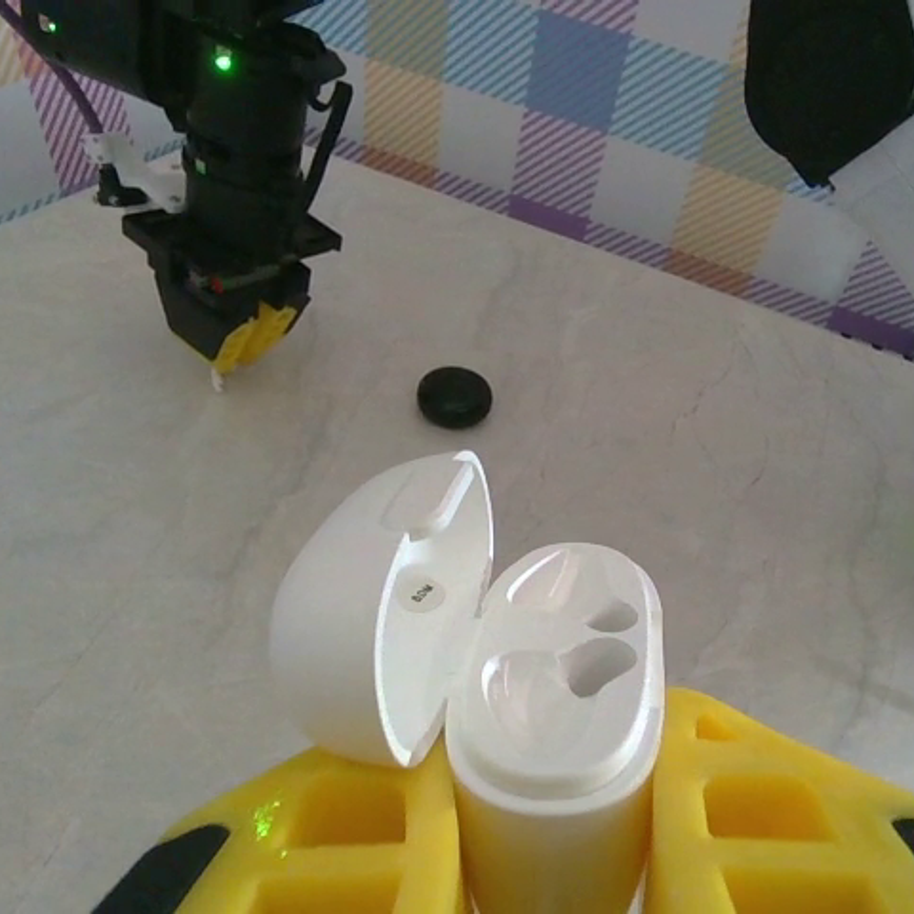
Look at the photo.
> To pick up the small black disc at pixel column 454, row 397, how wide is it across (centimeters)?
Around 4.8cm
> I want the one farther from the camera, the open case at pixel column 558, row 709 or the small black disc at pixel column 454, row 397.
The small black disc
